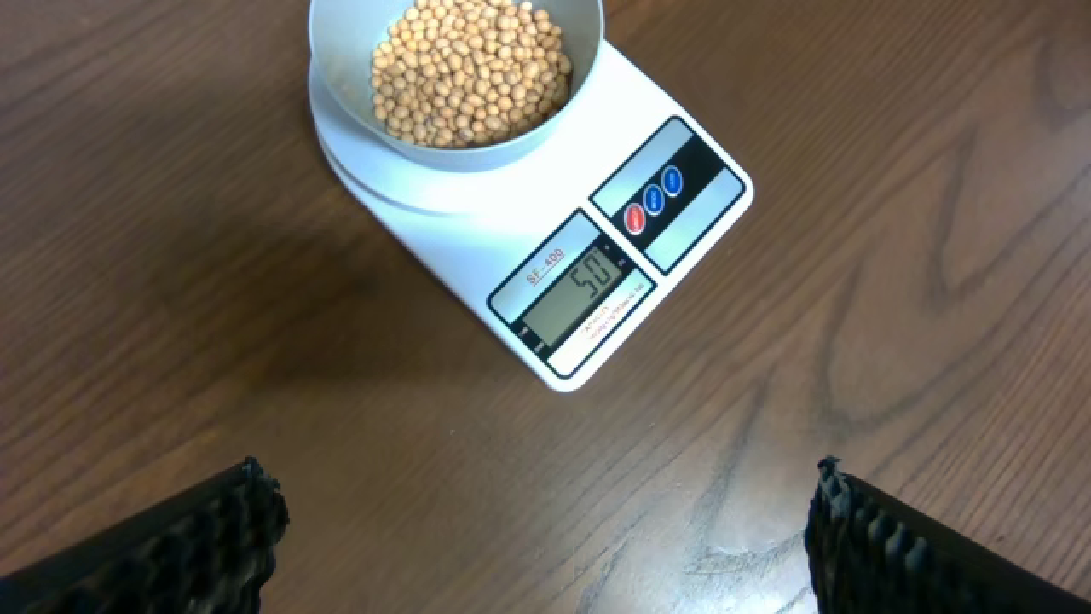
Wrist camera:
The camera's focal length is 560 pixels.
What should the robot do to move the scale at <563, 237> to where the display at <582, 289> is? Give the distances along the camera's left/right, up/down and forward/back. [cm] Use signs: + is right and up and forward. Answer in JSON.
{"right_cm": 0.9, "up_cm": -2.5, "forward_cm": -0.1}
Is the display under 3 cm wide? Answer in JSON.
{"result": true}
